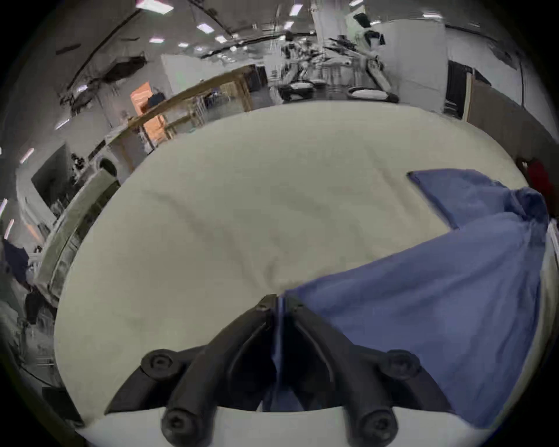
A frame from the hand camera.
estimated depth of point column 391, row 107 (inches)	20.4
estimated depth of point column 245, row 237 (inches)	8.0
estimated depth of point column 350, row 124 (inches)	15.2
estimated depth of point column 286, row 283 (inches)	6.1
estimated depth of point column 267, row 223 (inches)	8.3
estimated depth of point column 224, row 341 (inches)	2.6
